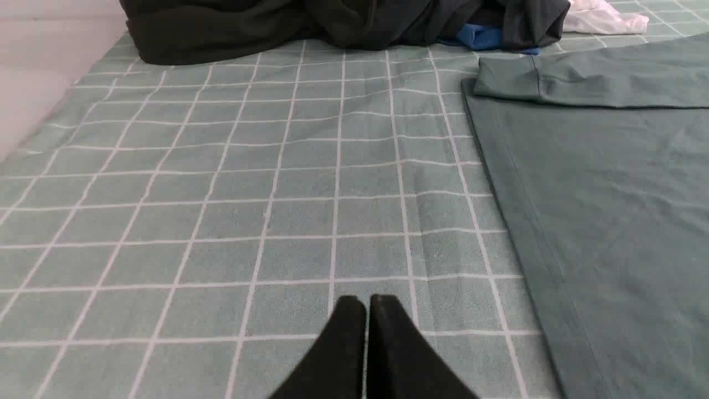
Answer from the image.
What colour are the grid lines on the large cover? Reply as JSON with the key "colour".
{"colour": "white"}
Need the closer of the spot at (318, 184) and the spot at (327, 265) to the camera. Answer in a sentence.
The nearer one is the spot at (327, 265).
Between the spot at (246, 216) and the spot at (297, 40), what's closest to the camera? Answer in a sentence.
The spot at (246, 216) is in front.
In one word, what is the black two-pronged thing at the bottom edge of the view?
Gripper
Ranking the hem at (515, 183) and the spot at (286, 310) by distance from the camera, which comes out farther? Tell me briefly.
Farther: the hem at (515, 183)
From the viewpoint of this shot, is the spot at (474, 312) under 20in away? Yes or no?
Yes.
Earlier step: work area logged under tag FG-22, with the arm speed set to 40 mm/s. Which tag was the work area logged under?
Tag FG-22
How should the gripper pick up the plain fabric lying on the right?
Pinch an edge and lift gently
